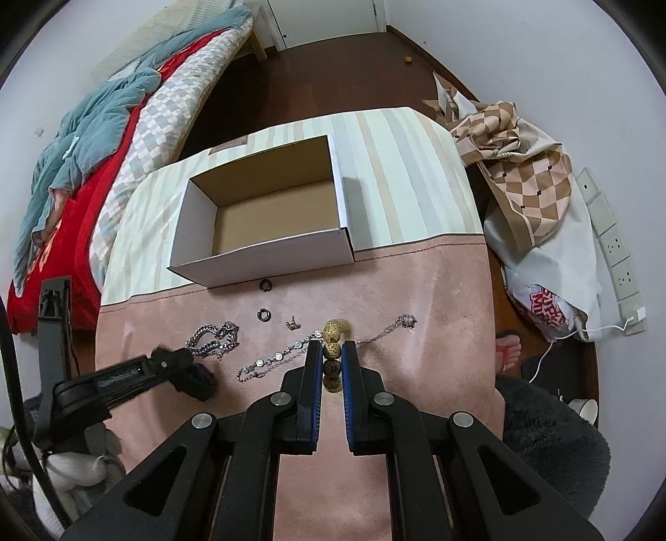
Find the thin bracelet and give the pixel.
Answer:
(276, 357)

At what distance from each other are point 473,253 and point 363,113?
10.25 inches

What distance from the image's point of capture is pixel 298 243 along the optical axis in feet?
0.679

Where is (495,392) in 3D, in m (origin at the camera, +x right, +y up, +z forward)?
(0.163, -0.108, 0.200)

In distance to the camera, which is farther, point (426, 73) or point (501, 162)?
point (426, 73)

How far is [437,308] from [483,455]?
7.48 inches

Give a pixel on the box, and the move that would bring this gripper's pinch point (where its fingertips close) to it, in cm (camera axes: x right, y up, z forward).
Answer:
(266, 258), offset (-5.9, 5.9, 9.8)

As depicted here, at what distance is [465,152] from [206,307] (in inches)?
23.51

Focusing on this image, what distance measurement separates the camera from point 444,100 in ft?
1.980

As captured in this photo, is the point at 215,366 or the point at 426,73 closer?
the point at 215,366

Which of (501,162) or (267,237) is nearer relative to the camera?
(267,237)

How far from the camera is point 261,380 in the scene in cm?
23.7

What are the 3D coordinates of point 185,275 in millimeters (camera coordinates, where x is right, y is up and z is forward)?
(-155, 8, 243)

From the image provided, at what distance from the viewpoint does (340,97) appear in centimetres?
103.7

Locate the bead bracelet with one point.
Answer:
[331,339]

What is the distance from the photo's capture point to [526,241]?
460mm

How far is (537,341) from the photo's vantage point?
541 mm

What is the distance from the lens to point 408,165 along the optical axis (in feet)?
0.924

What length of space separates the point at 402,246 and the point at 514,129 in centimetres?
58.8

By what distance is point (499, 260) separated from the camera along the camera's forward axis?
24.99 inches

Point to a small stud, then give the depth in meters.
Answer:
(292,323), 0.248 meters
